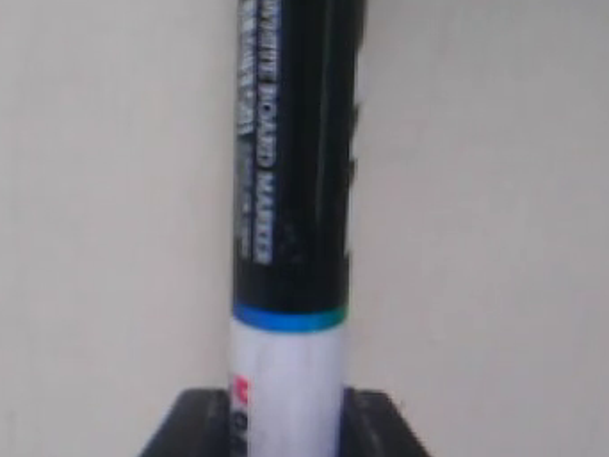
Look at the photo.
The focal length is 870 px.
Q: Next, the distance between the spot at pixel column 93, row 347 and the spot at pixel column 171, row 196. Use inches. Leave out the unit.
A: 1.4
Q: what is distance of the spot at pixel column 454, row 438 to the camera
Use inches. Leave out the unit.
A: 6.1
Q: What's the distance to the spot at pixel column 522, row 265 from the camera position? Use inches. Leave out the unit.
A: 5.5
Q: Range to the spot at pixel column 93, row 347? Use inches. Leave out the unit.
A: 6.1
